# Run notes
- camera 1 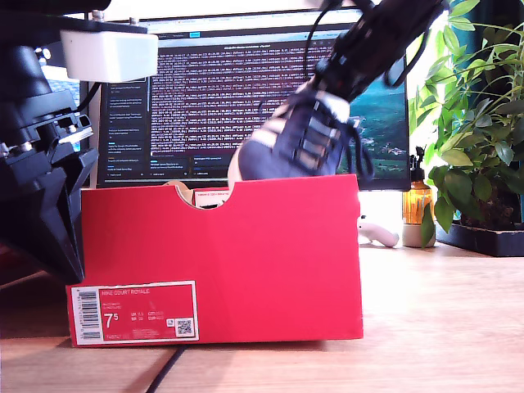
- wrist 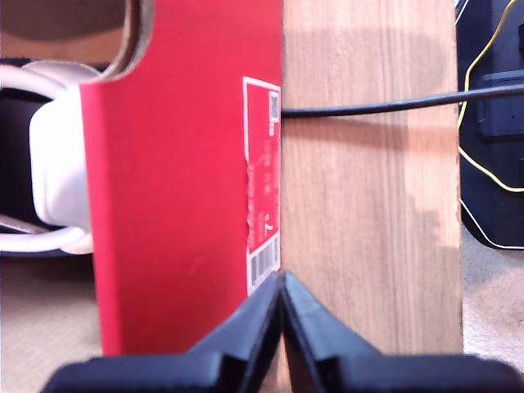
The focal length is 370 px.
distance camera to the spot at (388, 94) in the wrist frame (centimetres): 16.2
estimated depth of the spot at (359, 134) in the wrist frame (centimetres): 16.9
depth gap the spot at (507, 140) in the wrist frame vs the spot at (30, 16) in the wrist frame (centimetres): 62.8
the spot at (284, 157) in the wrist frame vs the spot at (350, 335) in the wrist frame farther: spot at (284, 157) in the wrist frame
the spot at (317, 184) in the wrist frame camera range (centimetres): 18.0
